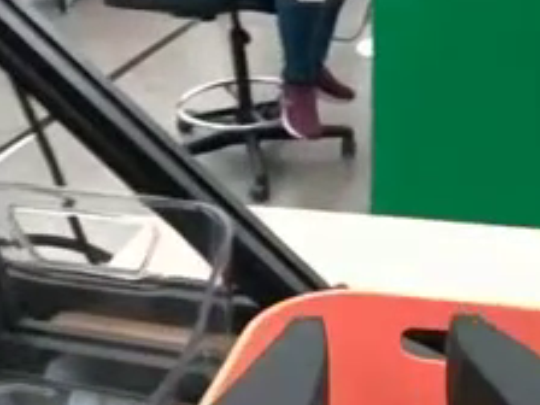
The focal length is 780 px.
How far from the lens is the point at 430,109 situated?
161.3 centimetres

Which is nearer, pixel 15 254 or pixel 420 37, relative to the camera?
pixel 15 254

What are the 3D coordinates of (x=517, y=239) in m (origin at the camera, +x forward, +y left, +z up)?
(0.461, -0.147, -0.022)

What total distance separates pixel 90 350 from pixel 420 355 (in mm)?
178

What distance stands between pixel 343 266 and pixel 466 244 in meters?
0.075

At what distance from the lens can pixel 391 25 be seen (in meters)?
1.574

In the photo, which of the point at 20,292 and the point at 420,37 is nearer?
the point at 20,292

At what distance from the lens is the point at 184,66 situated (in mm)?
3496

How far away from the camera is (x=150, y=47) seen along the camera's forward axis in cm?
377.8

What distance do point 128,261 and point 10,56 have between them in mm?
166

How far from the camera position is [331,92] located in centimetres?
266.3

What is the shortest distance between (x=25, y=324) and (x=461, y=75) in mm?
1290

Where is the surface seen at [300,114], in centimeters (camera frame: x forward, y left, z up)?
(242.0, -9.5, 26.8)

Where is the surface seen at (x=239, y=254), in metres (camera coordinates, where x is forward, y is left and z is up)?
(0.320, 0.012, -0.021)

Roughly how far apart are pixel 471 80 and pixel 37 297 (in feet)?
4.197

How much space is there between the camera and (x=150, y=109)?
9.905 feet

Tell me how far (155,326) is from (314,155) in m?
2.235

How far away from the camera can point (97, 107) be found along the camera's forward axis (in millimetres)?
318

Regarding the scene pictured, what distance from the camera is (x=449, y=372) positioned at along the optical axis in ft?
0.328

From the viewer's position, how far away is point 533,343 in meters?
0.268
